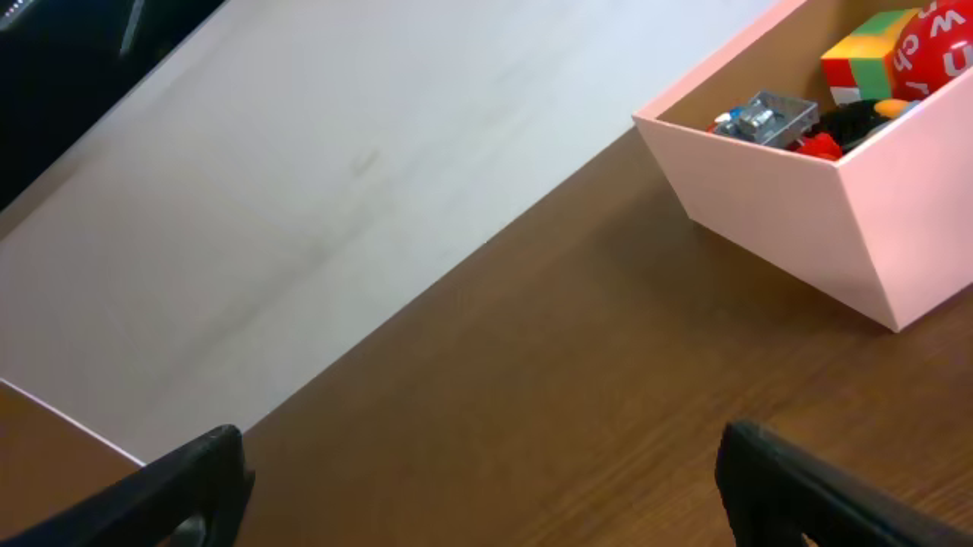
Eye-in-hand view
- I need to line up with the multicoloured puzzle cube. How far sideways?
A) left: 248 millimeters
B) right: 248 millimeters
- B
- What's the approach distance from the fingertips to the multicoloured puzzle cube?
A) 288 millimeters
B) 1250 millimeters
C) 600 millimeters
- A
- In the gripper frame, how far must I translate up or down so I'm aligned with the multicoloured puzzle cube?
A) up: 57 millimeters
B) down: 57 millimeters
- A
